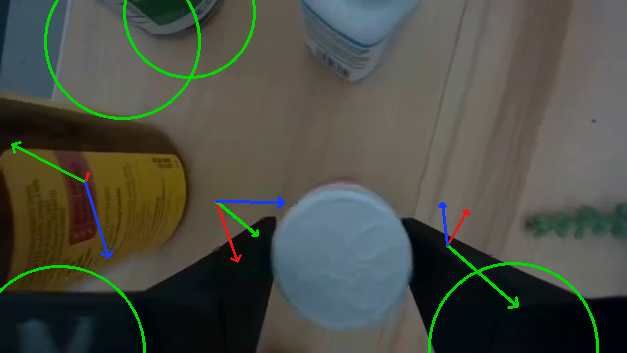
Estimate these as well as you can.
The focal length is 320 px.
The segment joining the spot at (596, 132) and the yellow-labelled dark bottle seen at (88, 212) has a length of 10.3 inches.
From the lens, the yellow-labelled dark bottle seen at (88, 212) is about 3.6 inches away.
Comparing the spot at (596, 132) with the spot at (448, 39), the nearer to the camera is the spot at (448, 39).
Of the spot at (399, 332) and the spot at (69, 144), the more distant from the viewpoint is the spot at (399, 332).
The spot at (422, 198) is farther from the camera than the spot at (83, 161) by 4.2 inches.
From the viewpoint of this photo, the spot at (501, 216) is 7.8 inches away.
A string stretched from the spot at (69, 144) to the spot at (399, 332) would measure 8.0 inches.
